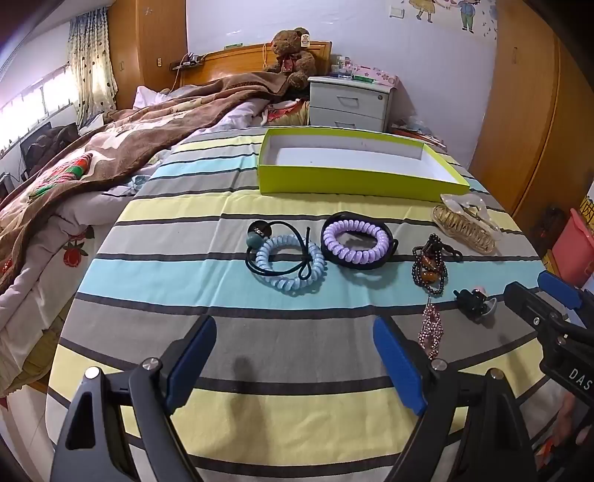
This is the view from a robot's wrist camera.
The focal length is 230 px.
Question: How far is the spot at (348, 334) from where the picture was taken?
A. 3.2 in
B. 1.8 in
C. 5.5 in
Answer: C. 5.5 in

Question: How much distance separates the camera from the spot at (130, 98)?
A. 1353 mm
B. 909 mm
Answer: A. 1353 mm

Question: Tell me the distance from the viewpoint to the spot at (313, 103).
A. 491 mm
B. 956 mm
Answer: B. 956 mm

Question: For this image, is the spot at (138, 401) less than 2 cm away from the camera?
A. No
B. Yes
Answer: A. No

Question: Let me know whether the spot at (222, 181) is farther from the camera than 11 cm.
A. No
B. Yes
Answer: B. Yes

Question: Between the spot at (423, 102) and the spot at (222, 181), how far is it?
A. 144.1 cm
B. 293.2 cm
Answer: A. 144.1 cm

